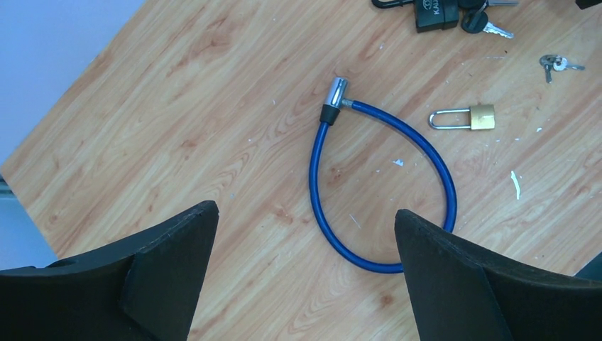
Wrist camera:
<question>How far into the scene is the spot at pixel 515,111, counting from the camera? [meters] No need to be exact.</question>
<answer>It's 0.37 meters away.</answer>
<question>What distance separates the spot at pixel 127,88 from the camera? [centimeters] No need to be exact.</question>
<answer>49 centimeters.</answer>
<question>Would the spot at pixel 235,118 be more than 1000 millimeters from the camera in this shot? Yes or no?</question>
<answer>no</answer>
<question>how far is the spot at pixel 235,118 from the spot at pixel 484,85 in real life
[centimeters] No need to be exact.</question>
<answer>Roughly 33 centimeters in a straight line.</answer>
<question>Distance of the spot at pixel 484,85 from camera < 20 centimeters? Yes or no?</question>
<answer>no</answer>
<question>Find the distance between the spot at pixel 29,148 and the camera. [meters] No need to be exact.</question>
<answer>Depth: 0.53 meters.</answer>
